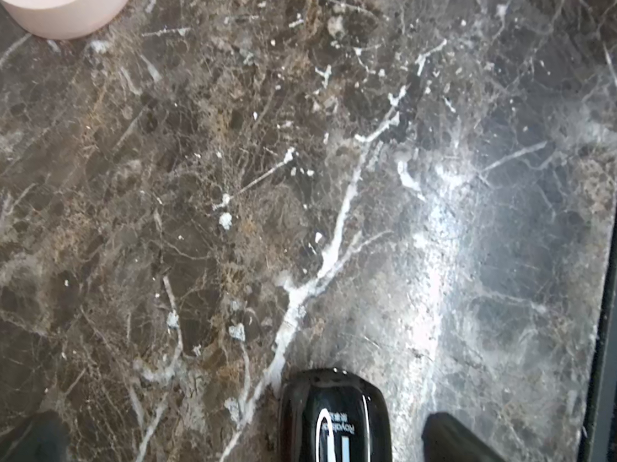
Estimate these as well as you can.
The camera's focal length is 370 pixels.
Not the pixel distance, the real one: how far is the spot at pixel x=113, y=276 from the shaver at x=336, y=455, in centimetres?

about 15.3 cm

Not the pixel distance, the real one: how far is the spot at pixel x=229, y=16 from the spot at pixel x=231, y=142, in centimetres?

about 8.8 cm

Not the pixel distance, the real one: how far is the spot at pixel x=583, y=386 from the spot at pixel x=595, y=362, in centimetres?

about 1.4 cm

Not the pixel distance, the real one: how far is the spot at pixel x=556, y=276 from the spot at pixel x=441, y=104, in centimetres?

about 11.6 cm

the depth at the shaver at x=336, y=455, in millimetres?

about 182 mm

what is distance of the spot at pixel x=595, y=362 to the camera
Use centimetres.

about 24.1 cm

